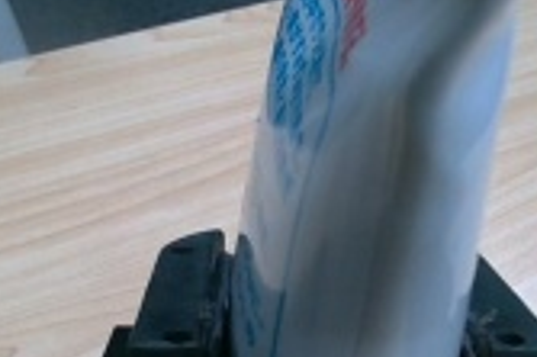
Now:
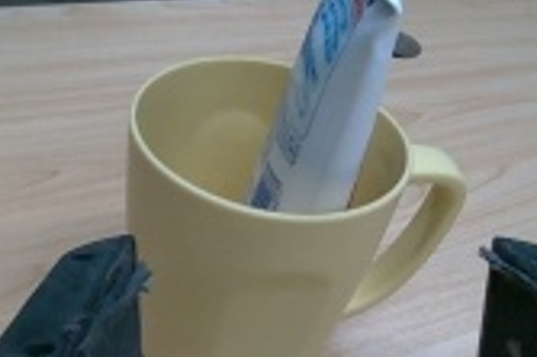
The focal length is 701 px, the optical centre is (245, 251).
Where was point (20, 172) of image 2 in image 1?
out of view
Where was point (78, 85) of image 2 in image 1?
[45, 191]
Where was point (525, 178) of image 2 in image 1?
out of view
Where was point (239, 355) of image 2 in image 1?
out of view
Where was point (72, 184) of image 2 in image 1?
out of view
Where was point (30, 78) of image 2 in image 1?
out of view
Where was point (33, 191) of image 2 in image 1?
out of view
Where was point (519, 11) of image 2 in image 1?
out of view
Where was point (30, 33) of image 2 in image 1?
out of view
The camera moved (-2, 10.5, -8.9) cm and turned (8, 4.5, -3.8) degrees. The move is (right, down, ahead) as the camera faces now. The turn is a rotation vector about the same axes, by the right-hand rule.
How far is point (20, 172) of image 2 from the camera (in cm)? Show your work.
Match in image 1: out of view, so can't triangulate
Estimated depth: about 33.4 cm
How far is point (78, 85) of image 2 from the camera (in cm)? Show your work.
Match in image 1: (45, 191)
Lens distortion: small
Without the rotation = (45, 191) rotated by (-8, -4.5, 3.8) degrees = (-14, 273)
Parallax in y = 273 - 85 = 188 px
Pixels from centre = 273 - 251 = 22 px
Depth = (focal length * move down - pixels from centre * move ahead) / parallax = (701 * 10.5 - 22 * (-8.9)) / 188 = (7360.5 - (-195.8)) / 188 = 7556.3 / 188 = 40.2 cm
